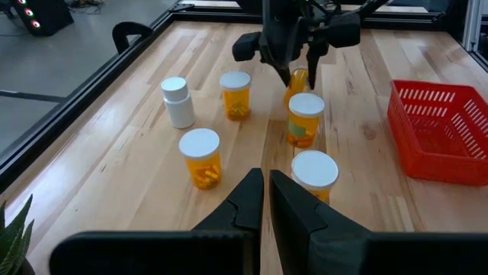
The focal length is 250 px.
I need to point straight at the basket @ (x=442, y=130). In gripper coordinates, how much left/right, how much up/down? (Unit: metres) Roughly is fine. right 0.29m and down 0.06m
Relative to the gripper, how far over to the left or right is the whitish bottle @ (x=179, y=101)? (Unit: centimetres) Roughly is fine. left 11cm
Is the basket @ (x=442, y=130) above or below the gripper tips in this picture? above
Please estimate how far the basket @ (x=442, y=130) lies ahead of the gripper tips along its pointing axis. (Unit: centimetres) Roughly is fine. 26cm
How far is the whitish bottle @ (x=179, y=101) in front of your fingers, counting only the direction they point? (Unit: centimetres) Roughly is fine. 26cm
